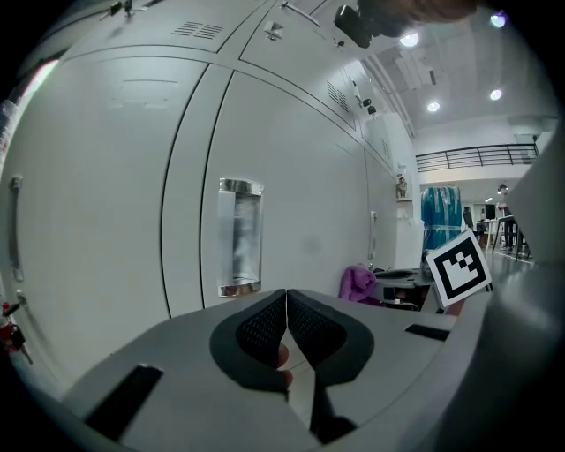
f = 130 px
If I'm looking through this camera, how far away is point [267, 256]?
Looks like 12.8 cm.
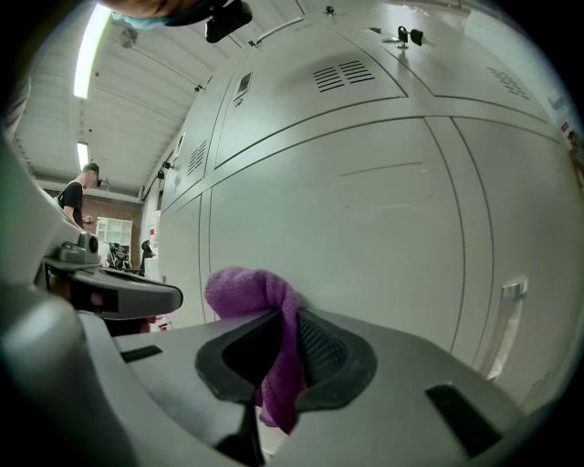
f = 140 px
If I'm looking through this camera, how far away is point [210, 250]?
Looks like 16.9 cm.
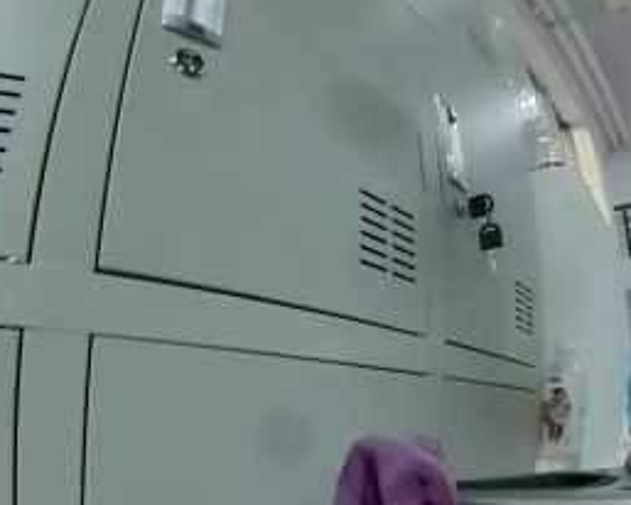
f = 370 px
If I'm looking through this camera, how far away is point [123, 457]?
Looks like 13.0 cm.
